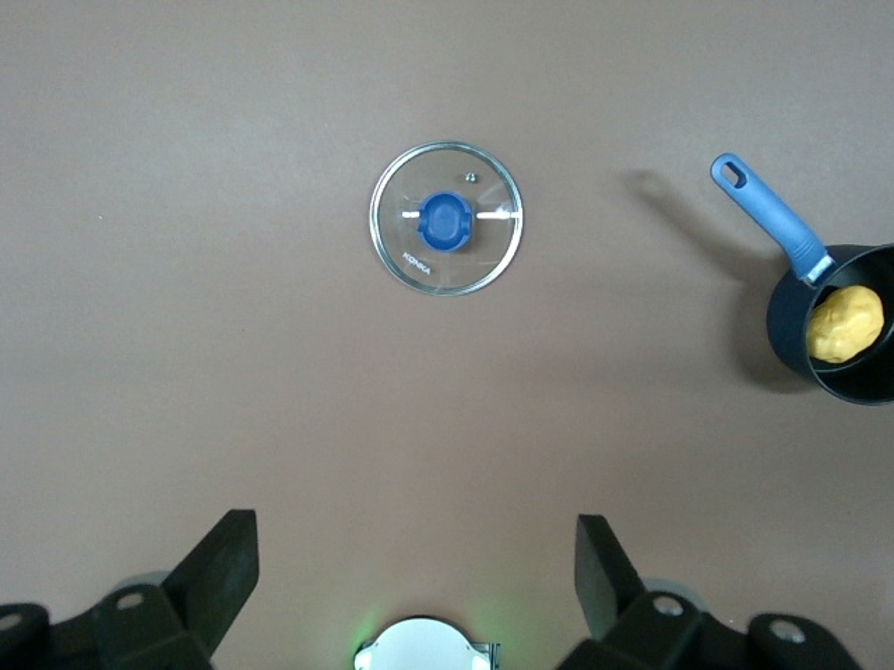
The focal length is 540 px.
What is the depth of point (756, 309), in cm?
63.6
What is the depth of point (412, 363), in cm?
65.9
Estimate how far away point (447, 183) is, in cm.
61.2
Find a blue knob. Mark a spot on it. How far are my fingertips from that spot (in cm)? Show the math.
Where the fingertips would meet: pixel (417, 545), depth ≈ 16.4 cm
Blue knob: pixel (444, 215), depth ≈ 56.2 cm
Ahead = object depth − fingertip depth = 56.2 − 16.4 = 39.8 cm
Right of the fingertips ≈ 0.4 cm
Down from the fingertips ≈ -19.2 cm
Distance = √(ahead² + right² + down²) = √(39.8² + 0.4² + (-19.2)²) = 44.2 cm
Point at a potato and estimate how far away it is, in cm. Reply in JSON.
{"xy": [845, 324], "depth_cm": 58.3}
